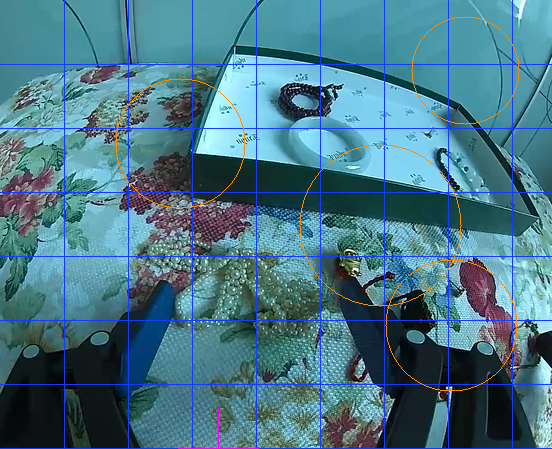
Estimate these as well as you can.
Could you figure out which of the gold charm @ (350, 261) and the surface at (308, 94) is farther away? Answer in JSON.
{"estimate": "surface at (308, 94)"}
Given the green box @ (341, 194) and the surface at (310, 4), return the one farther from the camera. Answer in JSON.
{"estimate": "surface at (310, 4)"}
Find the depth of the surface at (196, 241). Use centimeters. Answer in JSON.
{"estimate_cm": 14.2}
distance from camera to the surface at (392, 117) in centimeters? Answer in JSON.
{"estimate_cm": 27.5}
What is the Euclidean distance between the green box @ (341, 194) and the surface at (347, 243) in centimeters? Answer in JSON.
{"estimate_cm": 3.0}
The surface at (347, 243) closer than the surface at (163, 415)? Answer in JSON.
{"estimate": false}
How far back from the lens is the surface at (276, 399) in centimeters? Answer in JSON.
{"estimate_cm": 10.1}
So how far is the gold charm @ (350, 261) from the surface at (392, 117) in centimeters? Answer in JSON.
{"estimate_cm": 22.0}
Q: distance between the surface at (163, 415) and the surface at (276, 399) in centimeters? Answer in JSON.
{"estimate_cm": 5.2}
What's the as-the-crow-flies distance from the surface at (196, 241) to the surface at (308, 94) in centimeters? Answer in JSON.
{"estimate_cm": 21.0}
